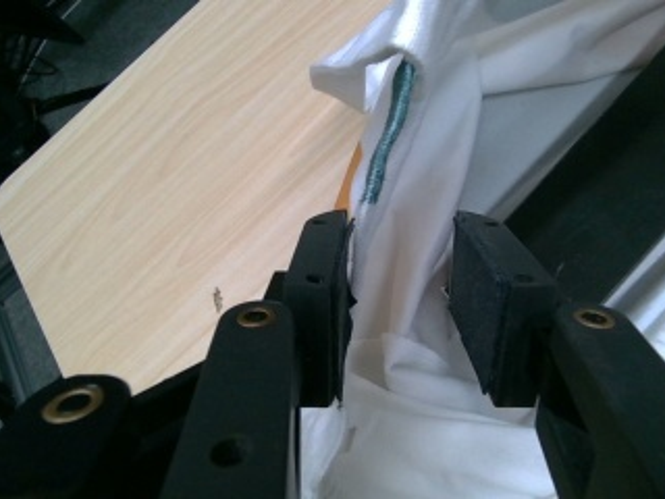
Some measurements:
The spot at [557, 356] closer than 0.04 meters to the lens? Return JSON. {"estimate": false}
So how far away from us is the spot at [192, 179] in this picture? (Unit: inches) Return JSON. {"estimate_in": 12.4}
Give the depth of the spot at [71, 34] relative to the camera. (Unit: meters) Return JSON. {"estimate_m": 1.296}
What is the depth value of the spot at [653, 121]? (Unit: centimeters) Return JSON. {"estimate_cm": 16.6}
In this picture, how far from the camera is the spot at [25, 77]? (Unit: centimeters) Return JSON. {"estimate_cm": 154.5}
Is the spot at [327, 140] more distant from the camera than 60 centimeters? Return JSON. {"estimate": false}
